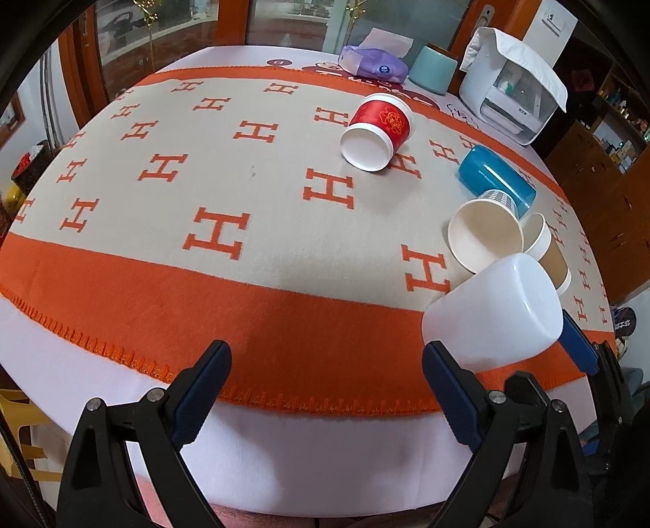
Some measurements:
<question>Checking: how far is the point at 318,464 from my camera right now, in cm? Return JSON.</question>
<answer>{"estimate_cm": 12.1}</answer>
<question>distance camera the point at 467,297
Measure in cm. Return JSON.</question>
<answer>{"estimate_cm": 13.0}</answer>
<question>At what distance from the camera does the point at 365,377 appear, in cm? Return JSON.</question>
<answer>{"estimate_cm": 15.1}</answer>
<question>The point at 479,318 — depth, in cm? Return JSON.</question>
<answer>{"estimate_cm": 11.7}</answer>
<question>Please tell me the depth of the point at 211,239 as seen from the camera. Measure in cm. Return JSON.</question>
<answer>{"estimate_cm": 17.2}</answer>
<question>If I drew a straight line from the point at 211,239 to the point at 479,318, how long would it be, in cm? Return JSON.</question>
<answer>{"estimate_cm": 18.6}</answer>
